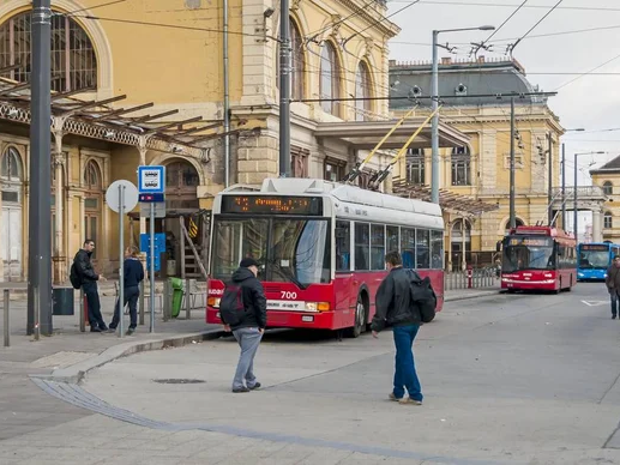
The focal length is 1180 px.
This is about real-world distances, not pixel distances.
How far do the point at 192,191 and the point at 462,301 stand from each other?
10199 millimetres

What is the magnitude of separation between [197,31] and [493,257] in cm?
4265

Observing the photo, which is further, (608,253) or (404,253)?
(608,253)

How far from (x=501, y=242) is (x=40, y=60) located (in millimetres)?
34209

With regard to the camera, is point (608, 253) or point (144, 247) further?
point (608, 253)

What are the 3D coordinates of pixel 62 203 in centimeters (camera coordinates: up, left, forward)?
(95, 796, 3806)

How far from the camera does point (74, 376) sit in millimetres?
14016

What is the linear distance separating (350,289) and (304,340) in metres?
1.30

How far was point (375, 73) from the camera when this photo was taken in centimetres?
5287

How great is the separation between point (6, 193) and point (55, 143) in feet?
10.5

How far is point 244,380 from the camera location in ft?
44.5

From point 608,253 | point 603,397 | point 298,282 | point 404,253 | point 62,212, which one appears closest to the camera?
point 603,397

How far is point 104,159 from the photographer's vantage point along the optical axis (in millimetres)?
41533

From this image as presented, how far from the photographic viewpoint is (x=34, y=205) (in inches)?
758

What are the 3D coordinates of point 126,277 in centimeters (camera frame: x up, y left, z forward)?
(-80, 326, 2096)

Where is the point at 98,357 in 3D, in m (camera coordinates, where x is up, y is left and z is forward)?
(-1.73, 2.91, 16.29)

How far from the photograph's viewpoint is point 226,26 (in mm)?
39758

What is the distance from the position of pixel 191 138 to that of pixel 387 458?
106 ft

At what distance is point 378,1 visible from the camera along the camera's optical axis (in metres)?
51.2

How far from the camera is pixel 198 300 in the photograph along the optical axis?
3166cm

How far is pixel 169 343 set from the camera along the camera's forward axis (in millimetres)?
19590

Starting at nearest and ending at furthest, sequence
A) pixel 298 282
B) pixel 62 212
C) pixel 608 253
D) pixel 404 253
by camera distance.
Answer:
pixel 298 282
pixel 404 253
pixel 62 212
pixel 608 253

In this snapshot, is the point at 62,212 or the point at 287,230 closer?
the point at 287,230
